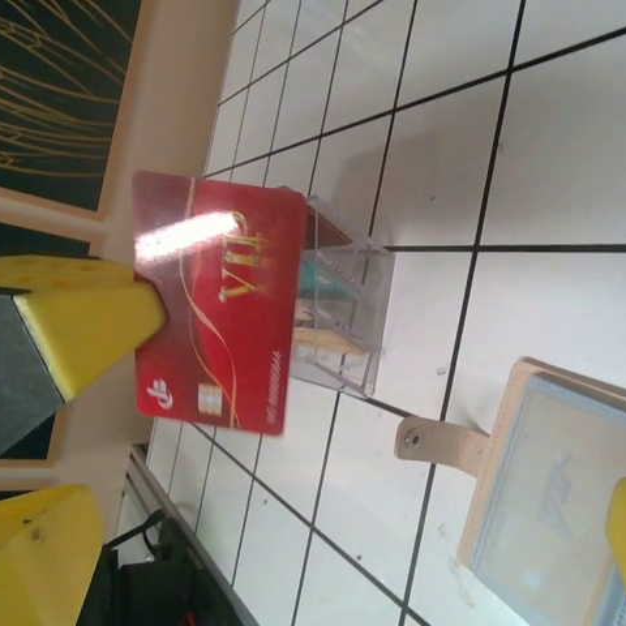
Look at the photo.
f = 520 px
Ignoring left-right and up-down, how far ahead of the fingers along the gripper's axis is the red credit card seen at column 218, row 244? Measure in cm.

Roughly 8.6 cm.

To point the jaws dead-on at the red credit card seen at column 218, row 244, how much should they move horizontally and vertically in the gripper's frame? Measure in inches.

The gripper should go 1.6 in to the left and 0.8 in up.

